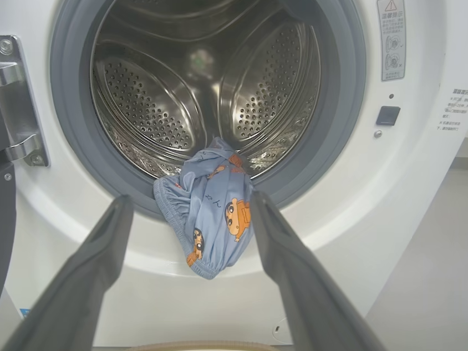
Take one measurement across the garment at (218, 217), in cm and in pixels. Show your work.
Physical size: about 15.1 cm
Edge pixels: (189, 159), (238, 257)
Size in pixels = sqrt((238 - 189)^2 + (257 - 159)^2) = 110 px
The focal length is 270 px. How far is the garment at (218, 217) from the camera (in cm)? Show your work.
Distance from the camera = focal length * physical size / size in pixels = 270 * 15.1 / 110 = 37.1 cm
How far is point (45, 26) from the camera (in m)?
0.242
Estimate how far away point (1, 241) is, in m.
0.253
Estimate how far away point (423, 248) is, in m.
0.761
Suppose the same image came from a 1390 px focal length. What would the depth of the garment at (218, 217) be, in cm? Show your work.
Distance from the camera = focal length * physical size / size in pixels = 1390 * 15.1 / 110 = 190.8 cm
